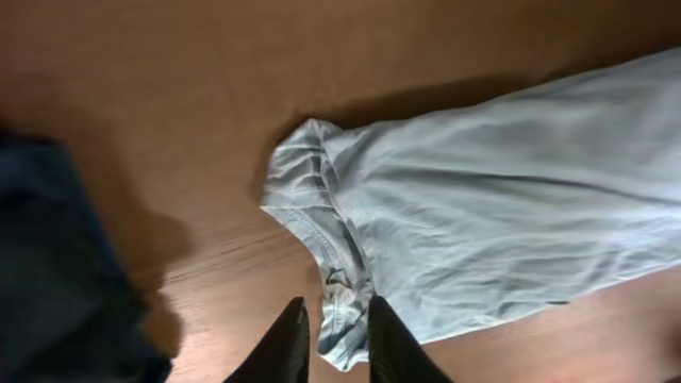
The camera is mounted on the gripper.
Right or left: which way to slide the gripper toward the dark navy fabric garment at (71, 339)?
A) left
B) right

A

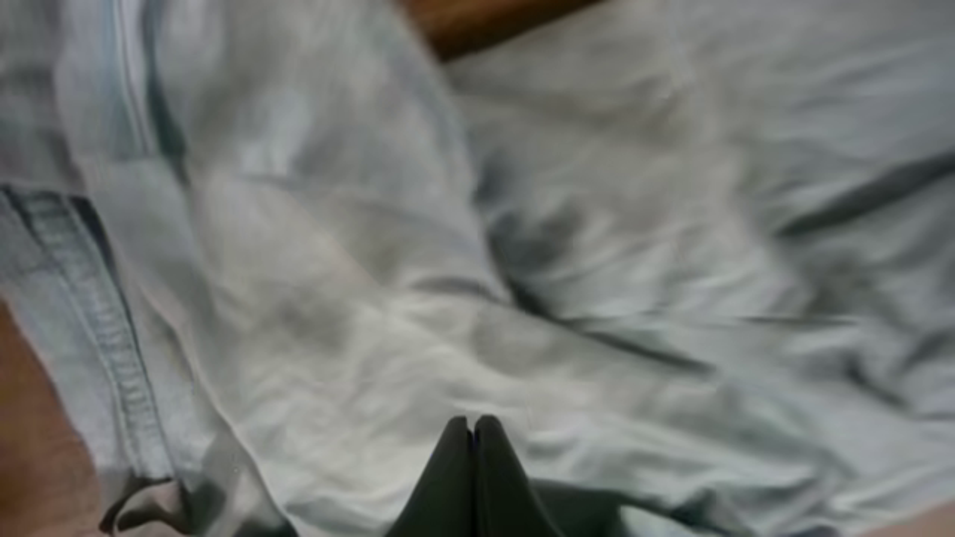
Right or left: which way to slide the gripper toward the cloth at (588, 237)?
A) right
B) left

A

